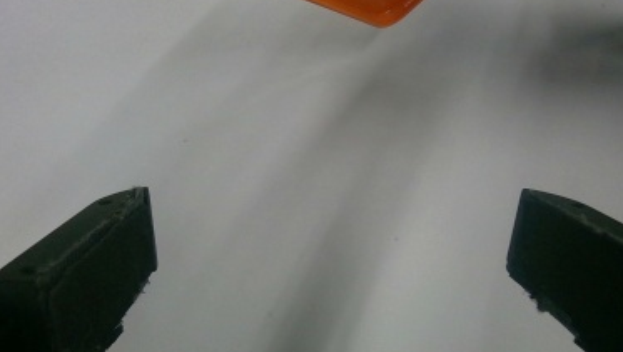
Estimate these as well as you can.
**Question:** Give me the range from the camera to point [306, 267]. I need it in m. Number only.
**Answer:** 0.176

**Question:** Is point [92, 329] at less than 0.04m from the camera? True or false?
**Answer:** false

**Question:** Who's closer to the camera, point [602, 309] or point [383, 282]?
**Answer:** point [602, 309]

